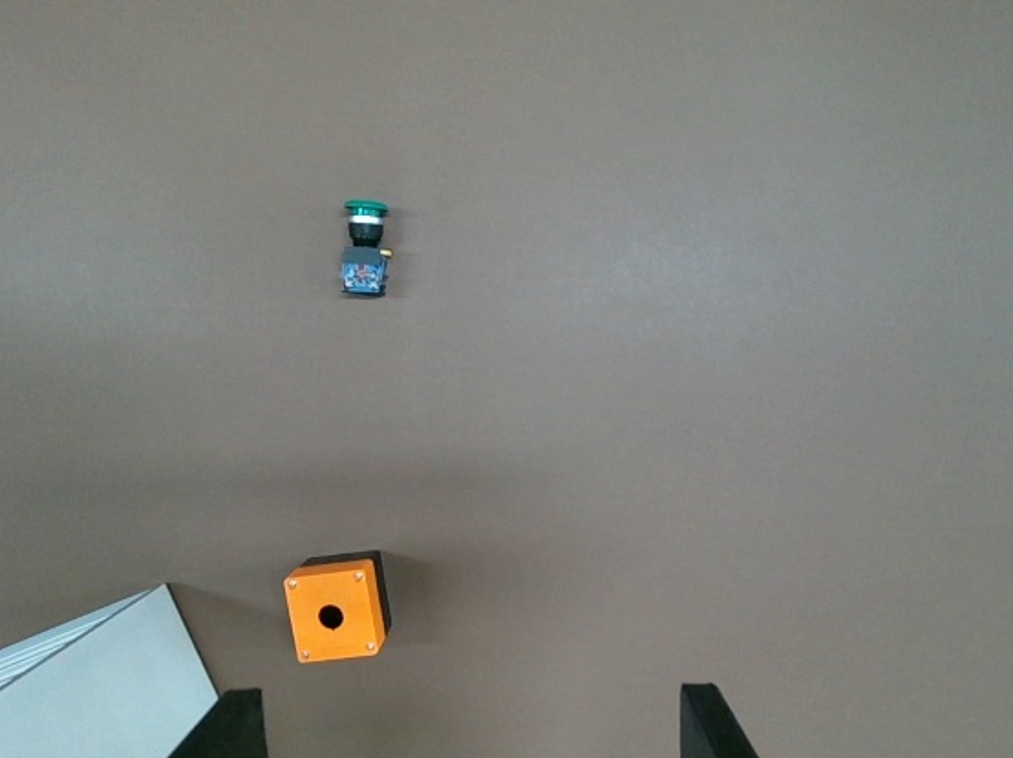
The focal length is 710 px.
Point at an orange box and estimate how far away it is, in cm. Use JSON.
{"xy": [339, 601], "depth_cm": 61.6}
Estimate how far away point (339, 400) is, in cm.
65.7
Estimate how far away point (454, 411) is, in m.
0.66
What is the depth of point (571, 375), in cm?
64.8
